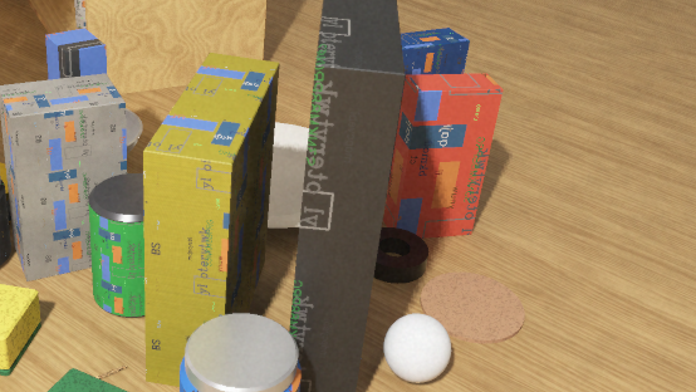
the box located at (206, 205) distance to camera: 59 centimeters
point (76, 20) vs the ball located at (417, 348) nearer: the ball located at (417, 348)
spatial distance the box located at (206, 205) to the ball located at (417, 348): 22 centimeters
